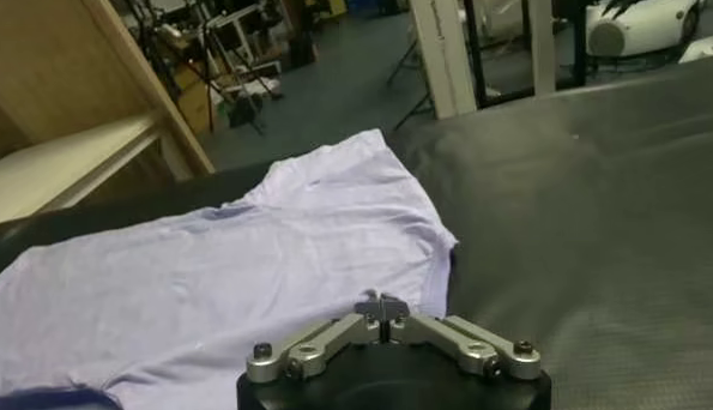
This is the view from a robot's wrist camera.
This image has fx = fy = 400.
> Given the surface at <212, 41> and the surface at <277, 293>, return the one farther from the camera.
surface at <212, 41>
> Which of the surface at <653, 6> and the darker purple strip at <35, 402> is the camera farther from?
surface at <653, 6>
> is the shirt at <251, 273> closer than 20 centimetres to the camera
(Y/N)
N
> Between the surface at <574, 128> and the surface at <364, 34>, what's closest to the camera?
surface at <574, 128>
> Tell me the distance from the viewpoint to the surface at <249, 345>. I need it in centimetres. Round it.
28
